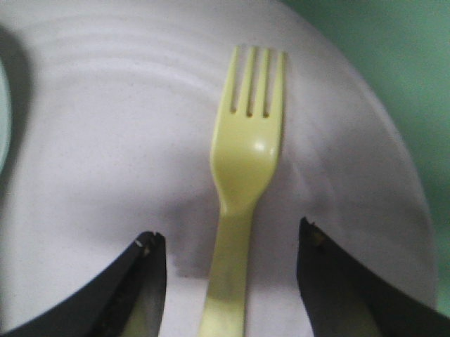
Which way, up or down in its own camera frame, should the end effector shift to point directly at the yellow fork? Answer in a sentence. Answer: Pointing the TCP at the yellow fork means moving it in the image up.
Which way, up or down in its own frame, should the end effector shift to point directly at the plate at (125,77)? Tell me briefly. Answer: Move the gripper up.
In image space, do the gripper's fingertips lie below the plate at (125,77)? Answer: Yes.
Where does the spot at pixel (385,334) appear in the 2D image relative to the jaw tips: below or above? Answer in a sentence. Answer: In the 2D image, the spot at pixel (385,334) is below the jaw tips.
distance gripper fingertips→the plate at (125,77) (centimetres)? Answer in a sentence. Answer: Distance from the claw tips to the plate at (125,77) is estimated at 7.7 cm.
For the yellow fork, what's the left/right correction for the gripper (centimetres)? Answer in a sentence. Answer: Measured left/right from the fingertips, the yellow fork sits 0.6 cm right.
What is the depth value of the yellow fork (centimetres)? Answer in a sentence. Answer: The estimated depth of the yellow fork from the camera is 12.7 cm.
